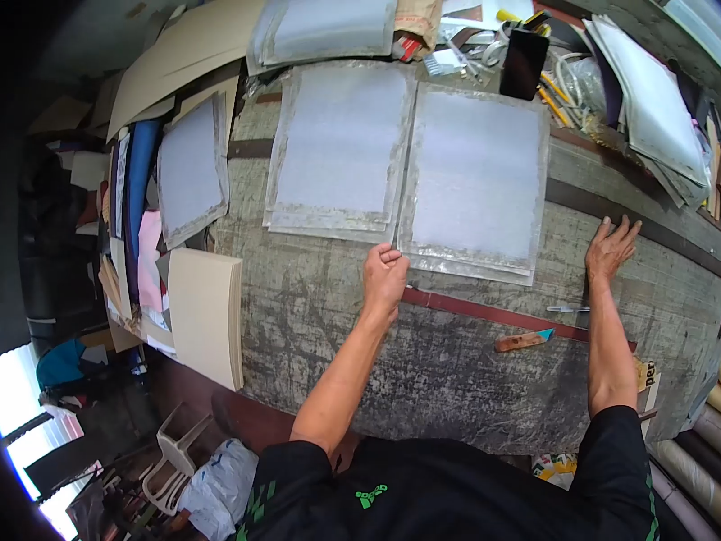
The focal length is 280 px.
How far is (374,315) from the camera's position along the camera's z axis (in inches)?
14.73

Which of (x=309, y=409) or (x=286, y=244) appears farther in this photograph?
(x=286, y=244)

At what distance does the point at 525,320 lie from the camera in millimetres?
451

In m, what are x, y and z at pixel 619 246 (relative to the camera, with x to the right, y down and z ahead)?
(0.472, -0.053, 0.342)

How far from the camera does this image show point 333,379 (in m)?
0.358

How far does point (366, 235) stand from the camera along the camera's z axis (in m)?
0.502

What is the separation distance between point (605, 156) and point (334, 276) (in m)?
0.629

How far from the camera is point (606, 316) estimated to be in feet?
1.001

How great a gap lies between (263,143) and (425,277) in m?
0.444

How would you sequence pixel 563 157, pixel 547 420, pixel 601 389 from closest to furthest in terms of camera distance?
pixel 601 389 → pixel 563 157 → pixel 547 420

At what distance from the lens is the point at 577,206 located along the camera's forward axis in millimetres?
401

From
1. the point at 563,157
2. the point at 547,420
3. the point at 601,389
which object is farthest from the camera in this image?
the point at 547,420

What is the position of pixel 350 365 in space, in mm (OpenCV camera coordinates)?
(-16, 129, 364)

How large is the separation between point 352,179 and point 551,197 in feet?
1.237

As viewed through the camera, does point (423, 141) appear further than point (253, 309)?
No

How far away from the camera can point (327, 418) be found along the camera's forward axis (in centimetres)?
35.2

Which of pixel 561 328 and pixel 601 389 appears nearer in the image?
pixel 601 389

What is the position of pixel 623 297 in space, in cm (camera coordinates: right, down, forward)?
(55.6, 5.1, 38.6)

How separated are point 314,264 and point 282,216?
11.7 cm

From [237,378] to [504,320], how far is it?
607 mm

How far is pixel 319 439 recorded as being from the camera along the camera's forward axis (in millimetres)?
339

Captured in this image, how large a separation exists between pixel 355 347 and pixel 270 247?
11.71 inches

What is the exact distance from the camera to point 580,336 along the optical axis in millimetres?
421
